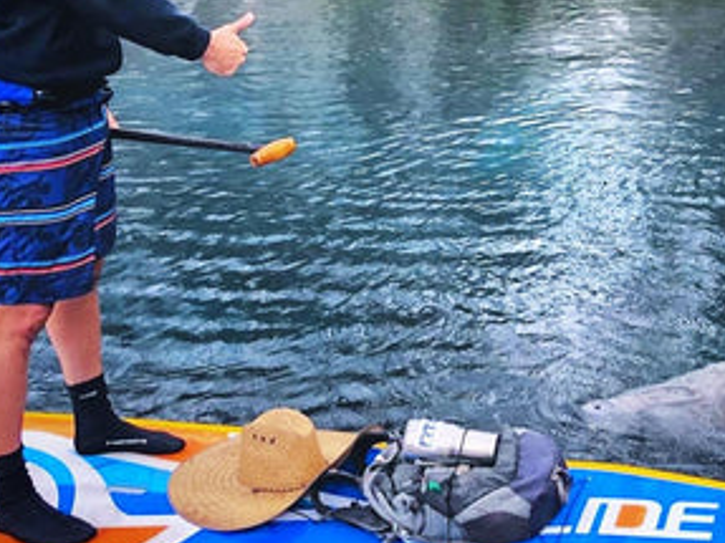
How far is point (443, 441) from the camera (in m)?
3.059
